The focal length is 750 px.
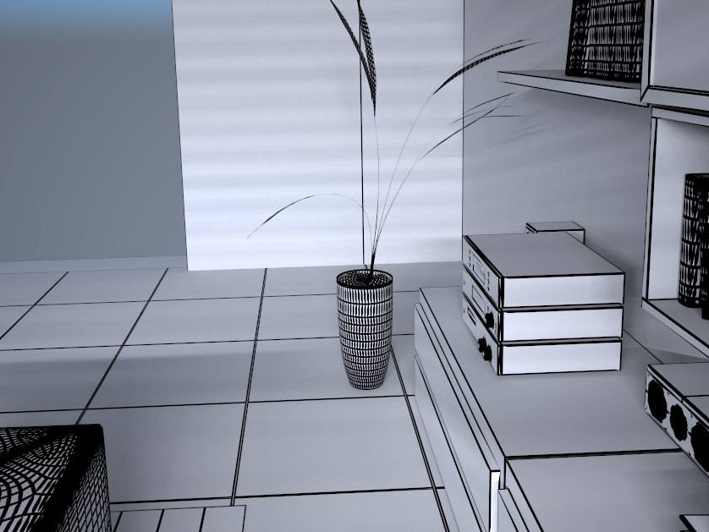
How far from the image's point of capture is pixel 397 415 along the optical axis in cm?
278

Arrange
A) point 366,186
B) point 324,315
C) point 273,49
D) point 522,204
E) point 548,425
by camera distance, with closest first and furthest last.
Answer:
1. point 548,425
2. point 522,204
3. point 324,315
4. point 273,49
5. point 366,186

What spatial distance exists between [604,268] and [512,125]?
1.52 meters

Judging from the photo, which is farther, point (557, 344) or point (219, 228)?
point (219, 228)

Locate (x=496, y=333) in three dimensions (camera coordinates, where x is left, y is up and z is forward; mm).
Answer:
(-369, -174, 1996)

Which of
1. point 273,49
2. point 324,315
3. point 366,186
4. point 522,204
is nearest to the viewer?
point 522,204

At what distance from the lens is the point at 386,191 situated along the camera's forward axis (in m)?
4.45

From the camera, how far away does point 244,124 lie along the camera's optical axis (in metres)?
4.28

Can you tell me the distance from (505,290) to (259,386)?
1378 millimetres

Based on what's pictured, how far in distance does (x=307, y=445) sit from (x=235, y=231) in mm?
2109

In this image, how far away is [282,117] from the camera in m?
4.28

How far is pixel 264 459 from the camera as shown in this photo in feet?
8.22

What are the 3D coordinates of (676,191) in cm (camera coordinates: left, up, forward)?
(-63, 15, 147)

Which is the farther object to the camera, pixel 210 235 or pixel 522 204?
pixel 210 235

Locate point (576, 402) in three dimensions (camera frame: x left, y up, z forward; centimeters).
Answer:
(-54, -33, 189)

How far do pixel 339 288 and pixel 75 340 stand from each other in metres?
1.42

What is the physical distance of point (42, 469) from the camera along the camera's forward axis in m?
1.44

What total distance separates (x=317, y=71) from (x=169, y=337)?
174 cm

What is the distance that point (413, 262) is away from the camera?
460cm

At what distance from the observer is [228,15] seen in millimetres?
4093

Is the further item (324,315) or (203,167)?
(203,167)

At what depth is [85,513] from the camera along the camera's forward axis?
1471 millimetres

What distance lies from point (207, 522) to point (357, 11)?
2948mm
